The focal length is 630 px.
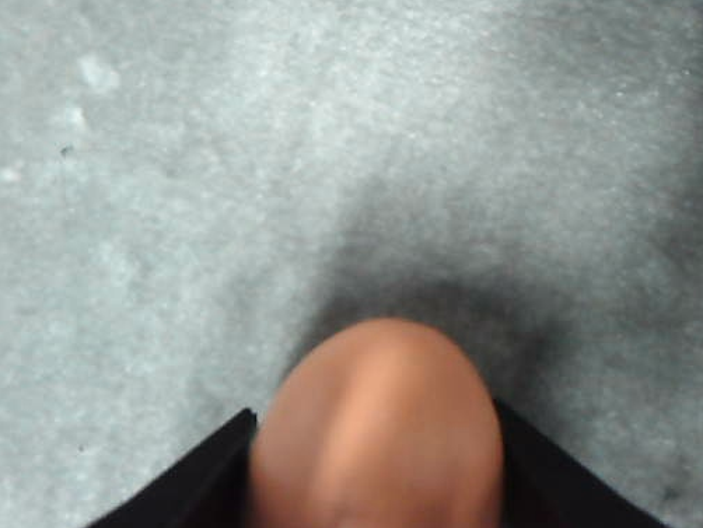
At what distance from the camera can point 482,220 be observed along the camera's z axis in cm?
12.6

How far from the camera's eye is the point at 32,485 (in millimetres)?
142

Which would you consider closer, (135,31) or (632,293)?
(632,293)

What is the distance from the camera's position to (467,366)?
0.337 feet

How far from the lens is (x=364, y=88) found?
132 millimetres

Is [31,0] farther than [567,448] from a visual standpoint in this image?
Yes

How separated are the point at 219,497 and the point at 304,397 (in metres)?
0.019

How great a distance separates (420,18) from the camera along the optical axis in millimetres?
130

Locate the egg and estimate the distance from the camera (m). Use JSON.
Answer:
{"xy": [371, 460], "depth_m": 0.085}

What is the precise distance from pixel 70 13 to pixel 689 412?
0.507 feet

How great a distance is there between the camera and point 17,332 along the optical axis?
0.472 feet

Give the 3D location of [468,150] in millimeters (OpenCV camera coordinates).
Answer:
(24, -23, 127)

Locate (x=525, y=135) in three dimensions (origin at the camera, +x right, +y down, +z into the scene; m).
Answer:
(0.035, -0.026, 0.125)

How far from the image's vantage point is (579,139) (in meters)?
0.124

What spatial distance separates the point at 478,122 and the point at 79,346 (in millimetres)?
98

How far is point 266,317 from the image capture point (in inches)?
5.26

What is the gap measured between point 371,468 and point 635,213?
73mm
